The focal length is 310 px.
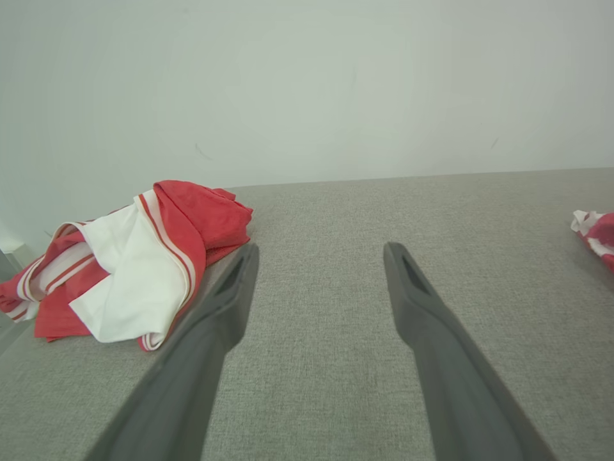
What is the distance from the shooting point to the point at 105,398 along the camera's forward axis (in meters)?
0.212

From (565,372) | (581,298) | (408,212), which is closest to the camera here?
(565,372)

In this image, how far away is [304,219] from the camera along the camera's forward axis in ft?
1.216

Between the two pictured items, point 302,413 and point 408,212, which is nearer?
point 302,413

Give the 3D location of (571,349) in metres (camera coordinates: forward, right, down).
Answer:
(0.190, 0.175, 0.079)

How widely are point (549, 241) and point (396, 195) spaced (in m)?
0.175

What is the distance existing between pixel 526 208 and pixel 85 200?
868 millimetres

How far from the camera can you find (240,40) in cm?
55.9

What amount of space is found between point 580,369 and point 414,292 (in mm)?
185

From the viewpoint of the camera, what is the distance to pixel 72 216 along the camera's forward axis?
0.761 m

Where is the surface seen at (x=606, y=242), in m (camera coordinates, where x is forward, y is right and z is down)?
(0.234, 0.242, 0.009)

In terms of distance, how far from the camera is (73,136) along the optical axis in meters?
0.668

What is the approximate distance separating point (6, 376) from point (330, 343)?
27.2 centimetres

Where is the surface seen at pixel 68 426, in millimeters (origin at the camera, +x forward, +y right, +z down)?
(198, -159, 131)

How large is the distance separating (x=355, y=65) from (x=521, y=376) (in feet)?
1.771

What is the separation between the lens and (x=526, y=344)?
19.8 centimetres

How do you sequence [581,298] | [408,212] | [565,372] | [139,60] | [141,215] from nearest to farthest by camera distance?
[565,372] < [581,298] < [141,215] < [408,212] < [139,60]

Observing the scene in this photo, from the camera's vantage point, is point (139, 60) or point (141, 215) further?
point (139, 60)

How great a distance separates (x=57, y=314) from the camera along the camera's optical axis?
27.4 centimetres

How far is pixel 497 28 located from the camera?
0.508 metres

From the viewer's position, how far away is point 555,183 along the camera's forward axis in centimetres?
39.3

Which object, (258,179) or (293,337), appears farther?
(258,179)

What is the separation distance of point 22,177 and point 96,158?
21.4 centimetres
